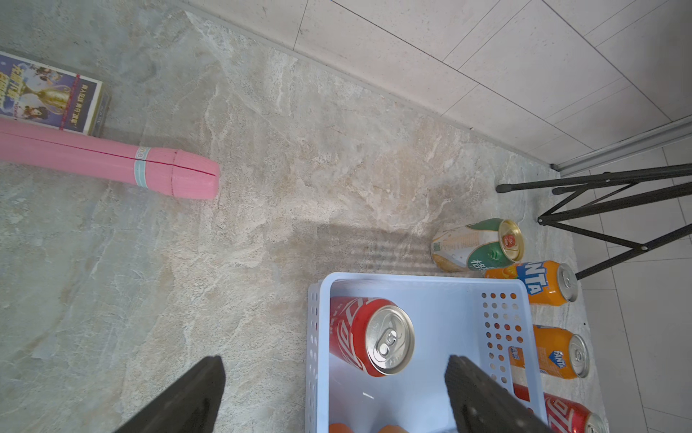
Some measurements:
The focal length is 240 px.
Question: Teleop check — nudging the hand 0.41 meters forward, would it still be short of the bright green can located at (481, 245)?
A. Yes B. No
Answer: B

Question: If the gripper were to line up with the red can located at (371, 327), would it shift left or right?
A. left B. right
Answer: B

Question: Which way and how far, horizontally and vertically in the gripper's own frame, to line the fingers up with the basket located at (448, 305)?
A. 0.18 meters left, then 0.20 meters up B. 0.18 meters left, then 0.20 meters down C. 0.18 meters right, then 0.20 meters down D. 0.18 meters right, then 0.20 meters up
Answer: C

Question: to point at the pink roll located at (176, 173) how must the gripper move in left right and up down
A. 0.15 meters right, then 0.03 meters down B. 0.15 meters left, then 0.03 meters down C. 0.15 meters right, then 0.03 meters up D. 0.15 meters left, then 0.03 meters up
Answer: D

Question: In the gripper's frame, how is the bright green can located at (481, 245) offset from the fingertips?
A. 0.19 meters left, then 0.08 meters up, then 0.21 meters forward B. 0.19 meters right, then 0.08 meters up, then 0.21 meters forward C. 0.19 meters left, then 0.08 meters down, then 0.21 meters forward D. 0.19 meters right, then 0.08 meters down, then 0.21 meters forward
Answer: D

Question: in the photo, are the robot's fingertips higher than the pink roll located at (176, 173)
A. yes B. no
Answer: B

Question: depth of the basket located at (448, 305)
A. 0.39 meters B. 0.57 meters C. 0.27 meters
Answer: A

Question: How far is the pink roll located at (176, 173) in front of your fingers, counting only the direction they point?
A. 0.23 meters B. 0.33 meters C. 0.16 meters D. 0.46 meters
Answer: C

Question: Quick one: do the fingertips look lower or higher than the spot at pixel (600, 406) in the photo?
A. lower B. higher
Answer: B

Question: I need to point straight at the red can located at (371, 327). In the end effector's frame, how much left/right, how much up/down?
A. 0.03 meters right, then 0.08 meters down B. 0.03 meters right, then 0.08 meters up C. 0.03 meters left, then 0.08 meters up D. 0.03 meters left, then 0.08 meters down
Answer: A

